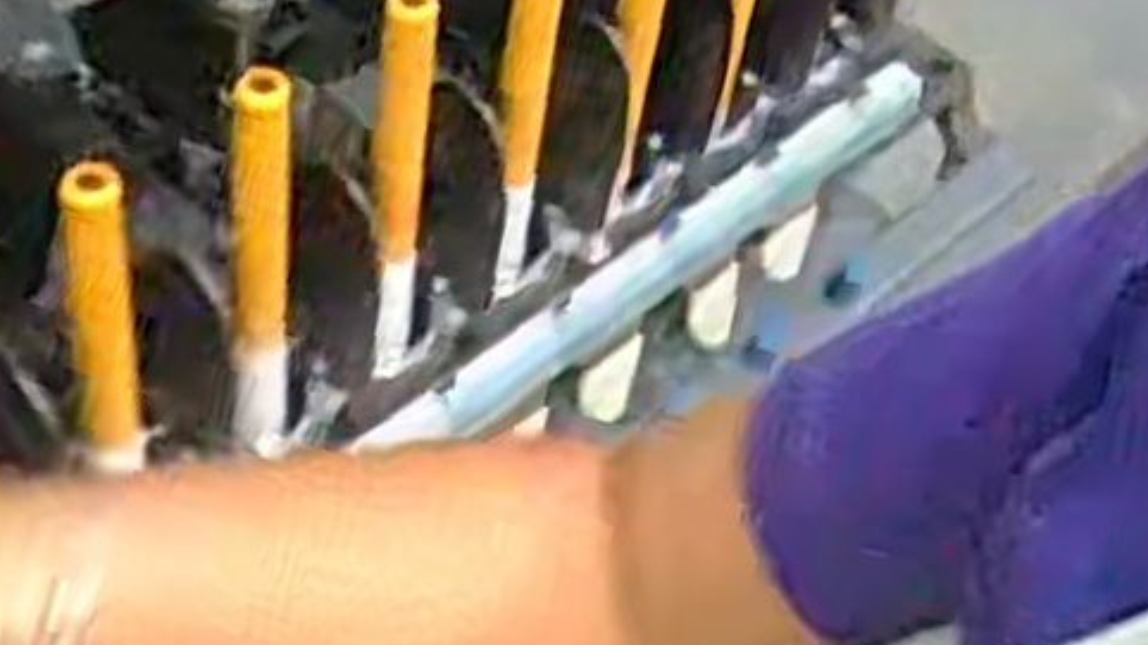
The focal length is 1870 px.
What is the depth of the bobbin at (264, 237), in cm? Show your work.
Endpoints: (262, 65), (259, 452)
Real span ≈ 14.5 cm
Span in pixels = √((262 - 259)² + (452 - 65)²) = 387 px
Distance from the camera = focal length · real span / span in pixels = 1870 · 14.5 / 387 = 70.1 cm
